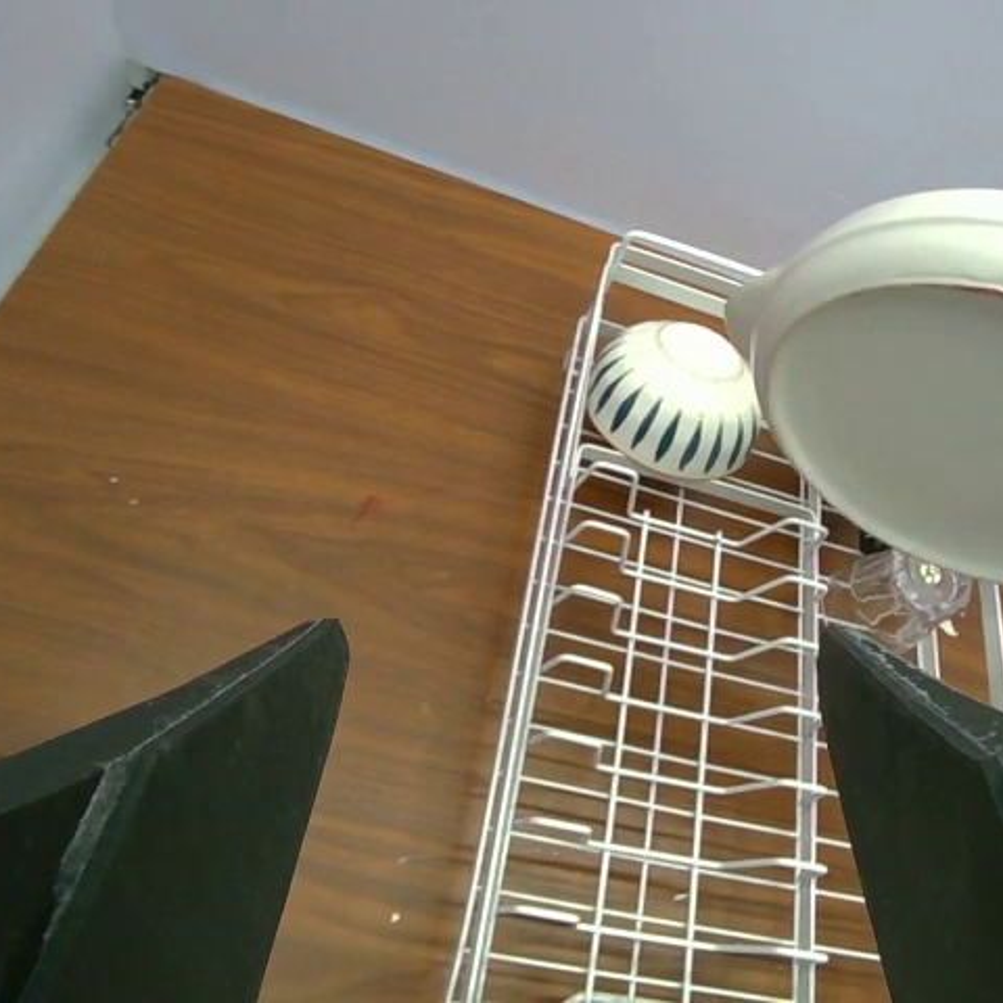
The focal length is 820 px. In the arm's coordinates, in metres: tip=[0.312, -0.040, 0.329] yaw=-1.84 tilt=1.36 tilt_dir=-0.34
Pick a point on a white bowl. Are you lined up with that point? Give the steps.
White bowl: at (673, 398)
Where the gripper would land if it went straight down: (407, 848)
Gap right in the picture: about 0.109 m
Gap up in the picture: about 0.228 m
Picture right, in the arm's axes = (cos(yaw), sin(yaw)) = (cos(-1.84), sin(-1.84)) = (-0.266, -0.964)
Picture up, in the arm's axes = (-sin(yaw), cos(yaw)) = (0.964, -0.266)
Move = gap right * picture right + gap up * picture up = 0.109 * (-0.266, -0.964) + 0.228 * (0.964, -0.266) = (0.191, -0.166) m
New position = tip + move = (0.312, -0.040) + (0.191, -0.166) = (0.503, -0.206) m
Length of the move = sqrt(0.191^2 + (-0.166)^2) = 0.253 m
Lined up (within 0.02 m)? 0.253 >= 0.02, so no
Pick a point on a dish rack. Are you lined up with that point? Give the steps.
Dish rack: at (663, 857)
Where the gripper would land if it went straight down: (407, 848)
Gap right in the picture: about 0.133 m
Gap up in the picture: about -0.002 m
Picture right, in the arm's axes = (cos(yaw), sin(yaw)) = (cos(-1.84), sin(-1.84)) = (-0.266, -0.964)
Picture up, in the arm's axes = (-sin(yaw), cos(yaw)) = (0.964, -0.266)
Move = gap right * picture right + gap up * picture up = 0.133 * (-0.266, -0.964) + (-0.002) * (0.964, -0.266) = (-0.037, -0.128) m
New position = tip + move = (0.312, -0.040) + (-0.037, -0.128) = (0.275, -0.168) m
Length of the move = sqrt((-0.037)^2 + (-0.128)^2) = 0.133 m
Lined up (within 0.02 m)? 0.133 >= 0.02, so no
